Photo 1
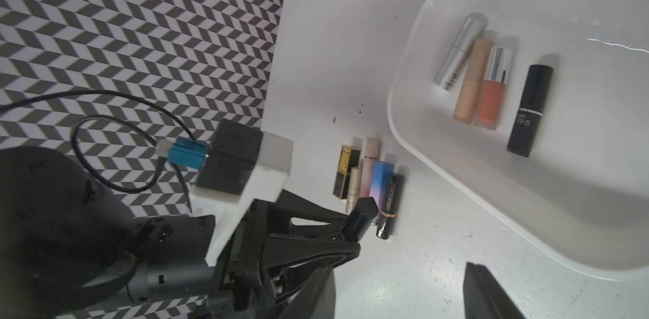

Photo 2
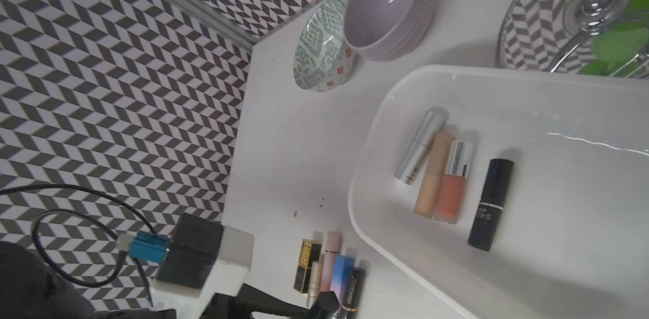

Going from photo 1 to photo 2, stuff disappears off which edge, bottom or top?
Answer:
bottom
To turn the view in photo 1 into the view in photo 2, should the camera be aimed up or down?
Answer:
up
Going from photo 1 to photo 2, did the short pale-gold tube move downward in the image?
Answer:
yes
